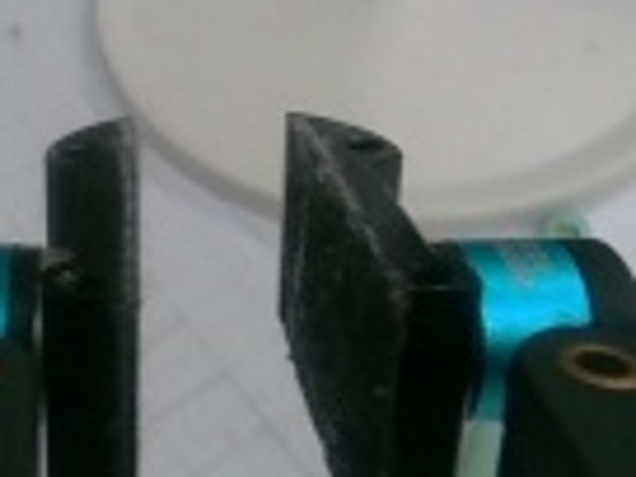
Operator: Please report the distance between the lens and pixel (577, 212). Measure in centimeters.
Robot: roughly 30.5 cm
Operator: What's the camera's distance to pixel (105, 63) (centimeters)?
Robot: roughly 34.4 cm
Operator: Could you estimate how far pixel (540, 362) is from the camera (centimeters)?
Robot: roughly 7.2 cm
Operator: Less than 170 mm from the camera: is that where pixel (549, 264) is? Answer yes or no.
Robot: yes
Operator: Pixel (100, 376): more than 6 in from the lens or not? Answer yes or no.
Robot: no
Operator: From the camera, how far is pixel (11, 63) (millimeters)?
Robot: roughly 345 mm
